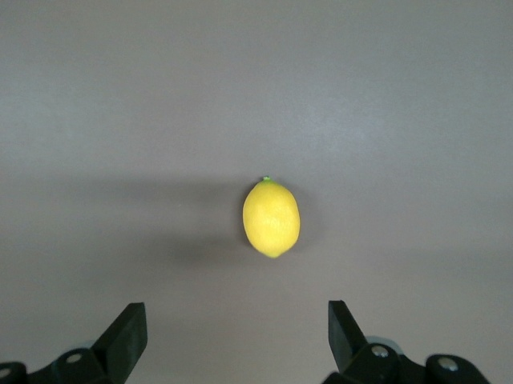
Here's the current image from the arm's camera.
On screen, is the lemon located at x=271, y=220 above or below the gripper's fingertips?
Above.
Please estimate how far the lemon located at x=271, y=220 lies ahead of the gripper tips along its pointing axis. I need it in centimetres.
Approx. 18.3cm.
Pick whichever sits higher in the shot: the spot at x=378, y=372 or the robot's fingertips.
The robot's fingertips.
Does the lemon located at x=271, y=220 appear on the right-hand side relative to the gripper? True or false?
True.
